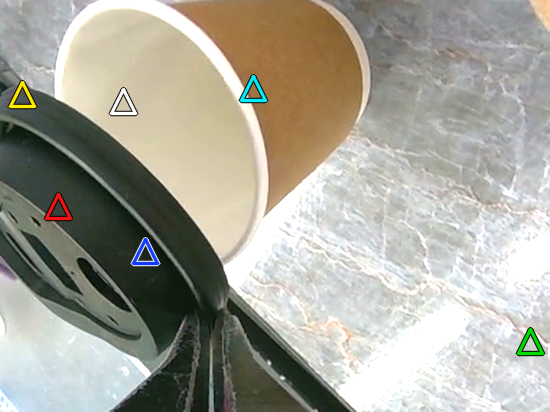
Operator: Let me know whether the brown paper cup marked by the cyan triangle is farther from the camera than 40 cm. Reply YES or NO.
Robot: NO
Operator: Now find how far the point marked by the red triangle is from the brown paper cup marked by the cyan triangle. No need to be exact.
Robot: 6 cm
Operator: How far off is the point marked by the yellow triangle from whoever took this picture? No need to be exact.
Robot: 13 cm
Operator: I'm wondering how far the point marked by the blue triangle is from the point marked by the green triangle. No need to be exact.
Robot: 17 cm
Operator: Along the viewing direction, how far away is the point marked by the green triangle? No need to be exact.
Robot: 23 cm
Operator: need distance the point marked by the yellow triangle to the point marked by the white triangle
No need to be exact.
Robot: 8 cm
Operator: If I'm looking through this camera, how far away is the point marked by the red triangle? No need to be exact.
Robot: 12 cm
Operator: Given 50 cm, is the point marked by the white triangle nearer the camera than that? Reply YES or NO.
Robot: YES
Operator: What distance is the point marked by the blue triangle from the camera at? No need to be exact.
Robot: 13 cm
